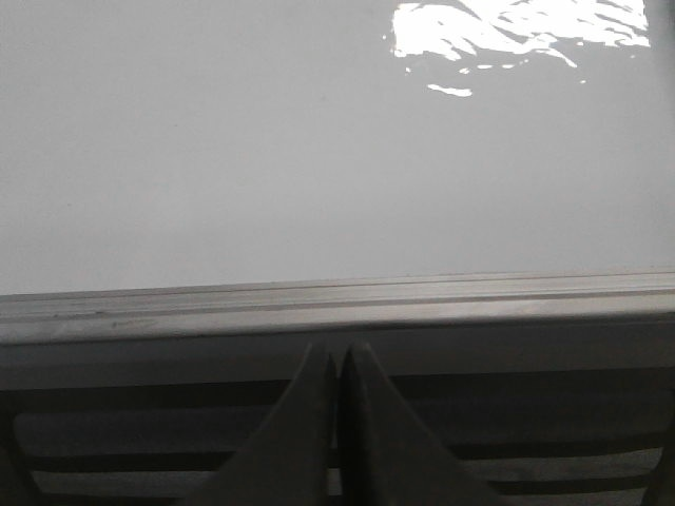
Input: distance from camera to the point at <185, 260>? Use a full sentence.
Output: The point at <185, 260> lies at roughly 21.8 cm from the camera.
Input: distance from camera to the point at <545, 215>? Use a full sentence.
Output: The point at <545, 215> lies at roughly 21.0 cm from the camera.
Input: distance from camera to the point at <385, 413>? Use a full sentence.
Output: The point at <385, 413> lies at roughly 8.4 cm from the camera.
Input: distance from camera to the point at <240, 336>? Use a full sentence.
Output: The point at <240, 336> lies at roughly 21.2 cm from the camera.
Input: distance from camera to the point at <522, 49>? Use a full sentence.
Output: The point at <522, 49> lies at roughly 21.7 cm from the camera.
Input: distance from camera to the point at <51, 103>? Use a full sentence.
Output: The point at <51, 103> lies at roughly 22.6 cm from the camera.
